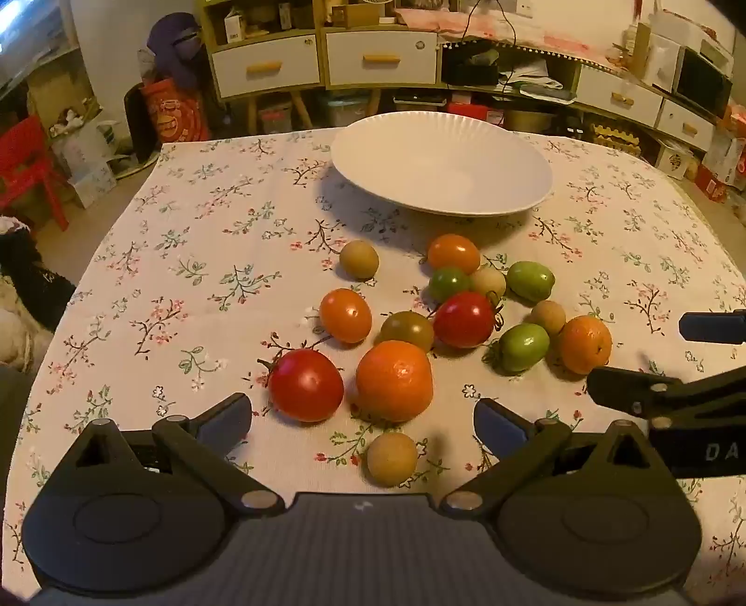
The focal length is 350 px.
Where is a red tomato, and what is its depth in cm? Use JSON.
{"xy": [465, 320], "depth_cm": 19.5}
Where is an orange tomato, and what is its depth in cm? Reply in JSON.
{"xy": [345, 316], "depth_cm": 20.7}
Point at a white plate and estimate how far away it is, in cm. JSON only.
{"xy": [423, 161], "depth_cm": 33.8}
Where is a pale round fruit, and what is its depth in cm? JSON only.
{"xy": [392, 453], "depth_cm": 16.2}
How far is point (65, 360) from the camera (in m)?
0.216
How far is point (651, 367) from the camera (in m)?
0.187
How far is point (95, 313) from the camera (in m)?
0.244
